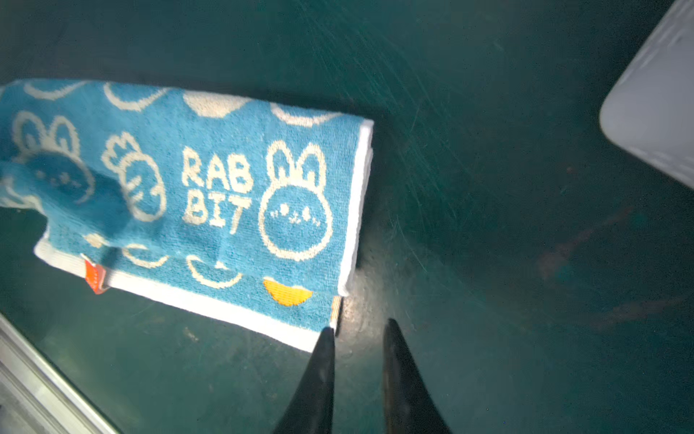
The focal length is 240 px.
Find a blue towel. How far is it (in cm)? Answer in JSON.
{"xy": [203, 192], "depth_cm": 15.2}
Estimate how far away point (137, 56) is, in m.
0.176
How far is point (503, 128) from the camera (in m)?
0.138
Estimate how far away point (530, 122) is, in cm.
13.5
